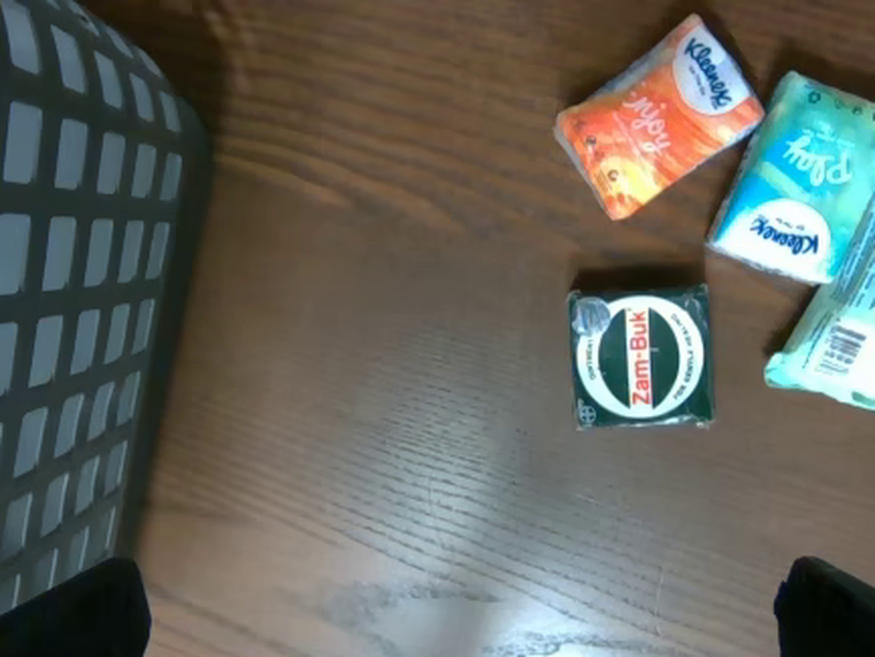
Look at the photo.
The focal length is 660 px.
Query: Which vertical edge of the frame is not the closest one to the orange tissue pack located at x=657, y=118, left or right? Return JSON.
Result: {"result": "left"}
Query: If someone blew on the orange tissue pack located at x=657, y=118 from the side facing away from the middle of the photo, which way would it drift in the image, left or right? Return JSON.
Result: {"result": "left"}
